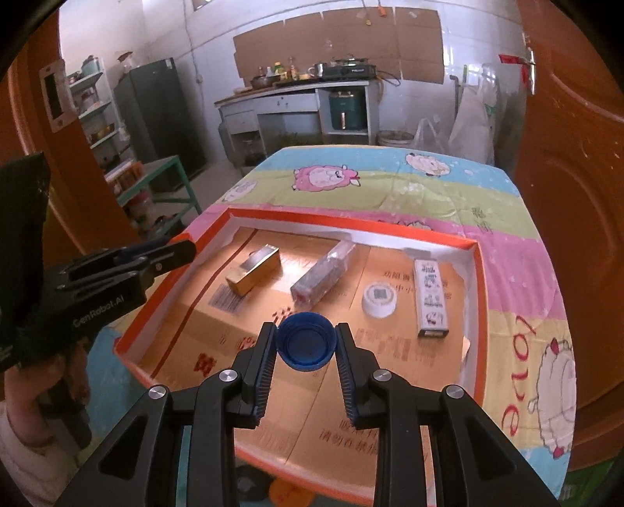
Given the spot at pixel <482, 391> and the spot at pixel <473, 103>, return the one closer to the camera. The spot at pixel <482, 391> is closer.
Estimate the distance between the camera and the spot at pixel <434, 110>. Around 1343mm.
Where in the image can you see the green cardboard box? I don't see a green cardboard box.
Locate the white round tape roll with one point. <379, 299>
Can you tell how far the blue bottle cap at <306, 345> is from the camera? I'd say 117mm.
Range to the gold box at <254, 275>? The depth is 229mm.
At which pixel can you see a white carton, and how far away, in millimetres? <430, 298>, 181mm
